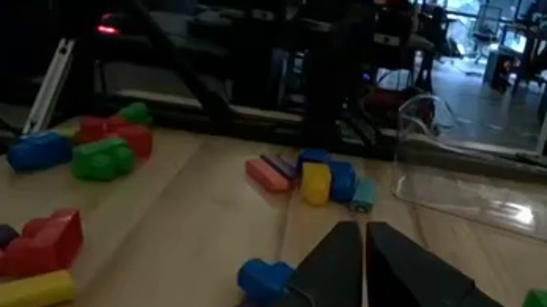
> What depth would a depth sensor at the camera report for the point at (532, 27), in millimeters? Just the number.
4686
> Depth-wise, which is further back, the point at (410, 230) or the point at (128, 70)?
point at (128, 70)
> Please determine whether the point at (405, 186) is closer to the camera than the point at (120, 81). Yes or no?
Yes
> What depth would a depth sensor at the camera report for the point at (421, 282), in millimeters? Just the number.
75
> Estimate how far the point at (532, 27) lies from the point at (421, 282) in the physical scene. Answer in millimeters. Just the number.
5355
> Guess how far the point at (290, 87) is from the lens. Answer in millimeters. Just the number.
1130
